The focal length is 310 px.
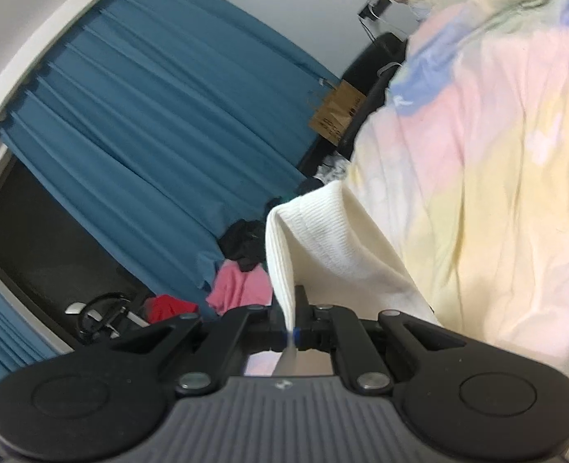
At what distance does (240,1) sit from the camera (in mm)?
1496

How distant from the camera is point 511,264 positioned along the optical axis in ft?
0.693

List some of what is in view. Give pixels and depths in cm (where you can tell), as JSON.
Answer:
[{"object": "white ribbed garment", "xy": [313, 232]}, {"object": "pastel tie-dye sheet", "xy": [505, 150]}, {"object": "brown paper bag", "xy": [337, 113], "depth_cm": 139.9}, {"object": "blue curtain", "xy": [148, 129], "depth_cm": 152.4}]

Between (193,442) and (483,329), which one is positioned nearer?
(193,442)

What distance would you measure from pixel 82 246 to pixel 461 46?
2019mm

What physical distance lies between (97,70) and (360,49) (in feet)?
5.089

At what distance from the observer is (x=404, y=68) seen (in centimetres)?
68.7

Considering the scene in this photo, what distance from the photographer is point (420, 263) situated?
12.70 inches

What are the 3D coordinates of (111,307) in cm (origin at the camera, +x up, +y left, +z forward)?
(-33.4, 75.2, 115.2)

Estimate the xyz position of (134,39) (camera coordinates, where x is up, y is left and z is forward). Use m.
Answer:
(1.172, 0.930, 1.448)

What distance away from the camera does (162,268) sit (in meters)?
1.551

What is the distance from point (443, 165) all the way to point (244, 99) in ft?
4.873

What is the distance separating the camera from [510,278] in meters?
0.205

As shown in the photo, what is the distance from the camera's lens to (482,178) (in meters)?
0.290

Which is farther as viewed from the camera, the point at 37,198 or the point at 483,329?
the point at 37,198

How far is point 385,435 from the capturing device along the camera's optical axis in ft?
0.147

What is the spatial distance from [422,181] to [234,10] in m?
1.816
